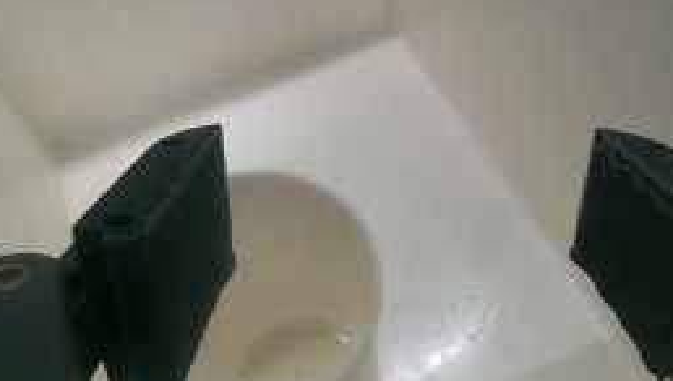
The direct distance between the surface at column 468, row 371 and the surface at column 100, row 58 works out to 22.9 centimeters.
The z-distance from the camera to the surface at column 468, row 371 is 22.8 centimeters.
The direct distance between the surface at column 640, row 304 and the surface at column 209, row 9 works out to 25.9 centimeters.
Measured from the camera, the surface at column 533, row 27 is 21.0 centimeters away.
